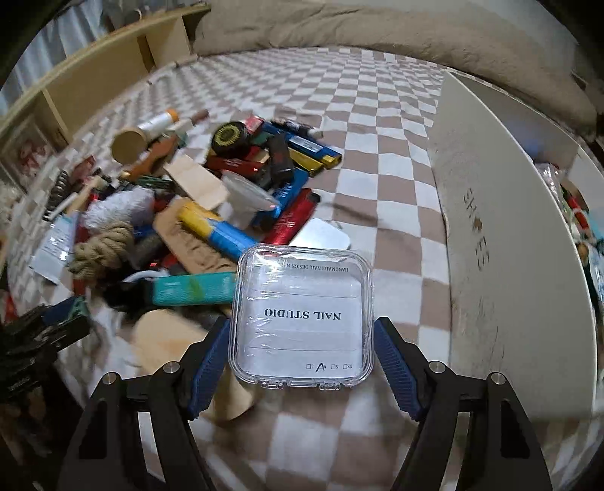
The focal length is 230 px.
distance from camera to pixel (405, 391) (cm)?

6.8 centimetres

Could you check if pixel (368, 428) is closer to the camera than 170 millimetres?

yep

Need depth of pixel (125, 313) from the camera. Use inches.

6.2 inches

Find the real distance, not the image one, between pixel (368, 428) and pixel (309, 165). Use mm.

236 millimetres

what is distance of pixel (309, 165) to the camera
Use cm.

23.1 centimetres

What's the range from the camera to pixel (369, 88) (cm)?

35.4 centimetres

